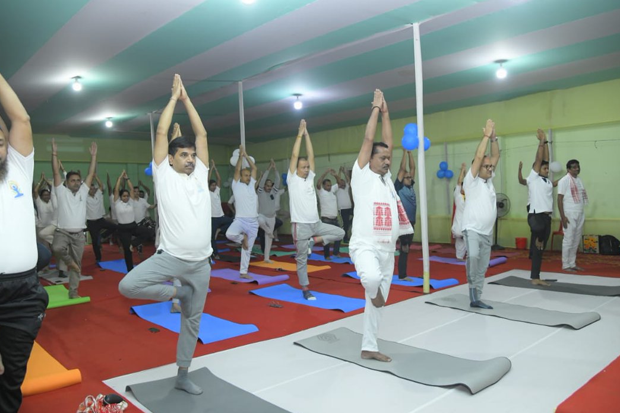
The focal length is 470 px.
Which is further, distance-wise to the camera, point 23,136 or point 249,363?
point 249,363

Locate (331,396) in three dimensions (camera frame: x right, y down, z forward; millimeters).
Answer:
(141, 1267, 3113)

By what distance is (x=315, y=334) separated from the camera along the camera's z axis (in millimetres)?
4491

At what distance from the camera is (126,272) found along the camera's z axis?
8467 mm

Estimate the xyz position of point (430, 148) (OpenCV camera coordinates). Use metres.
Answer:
(3.08, -1.48, 11.90)

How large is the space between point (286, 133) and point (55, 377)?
12279 millimetres

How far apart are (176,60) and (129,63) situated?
75 centimetres

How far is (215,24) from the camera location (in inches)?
230

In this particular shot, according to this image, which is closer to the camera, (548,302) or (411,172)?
(548,302)

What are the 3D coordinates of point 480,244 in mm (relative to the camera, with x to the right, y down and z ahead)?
(1864, 420, 5101)

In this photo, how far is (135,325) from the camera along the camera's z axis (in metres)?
5.03

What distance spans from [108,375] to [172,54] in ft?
16.1

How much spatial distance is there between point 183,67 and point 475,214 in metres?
5.22

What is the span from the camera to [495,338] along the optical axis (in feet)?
13.7

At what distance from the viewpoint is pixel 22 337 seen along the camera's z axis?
2.32 metres

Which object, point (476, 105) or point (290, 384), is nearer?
point (290, 384)

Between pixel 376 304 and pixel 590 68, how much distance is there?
23.5 feet

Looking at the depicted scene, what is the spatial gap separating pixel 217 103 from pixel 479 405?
350 inches

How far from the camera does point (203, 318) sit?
16.7 feet

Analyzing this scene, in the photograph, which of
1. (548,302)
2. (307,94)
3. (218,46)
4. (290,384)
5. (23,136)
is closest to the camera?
(23,136)

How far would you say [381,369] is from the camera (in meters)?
3.49

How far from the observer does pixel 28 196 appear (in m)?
2.45

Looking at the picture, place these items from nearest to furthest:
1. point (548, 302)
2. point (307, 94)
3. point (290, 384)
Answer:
1. point (290, 384)
2. point (548, 302)
3. point (307, 94)
